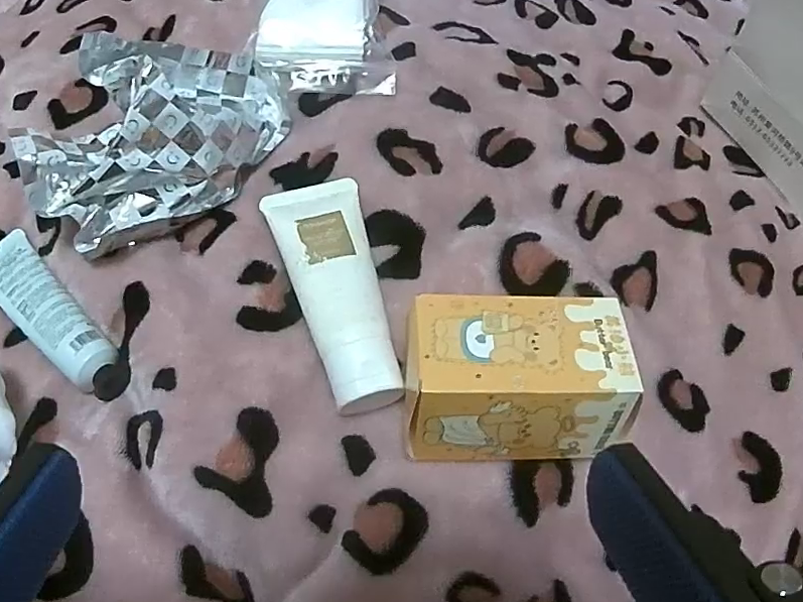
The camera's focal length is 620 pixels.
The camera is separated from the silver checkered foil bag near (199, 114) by 27.2 cm.
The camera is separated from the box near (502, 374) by 19.8 cm.
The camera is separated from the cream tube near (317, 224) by 27.1 cm.
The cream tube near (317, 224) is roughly 3.2 cm across.
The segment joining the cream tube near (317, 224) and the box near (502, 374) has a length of 11.0 cm.
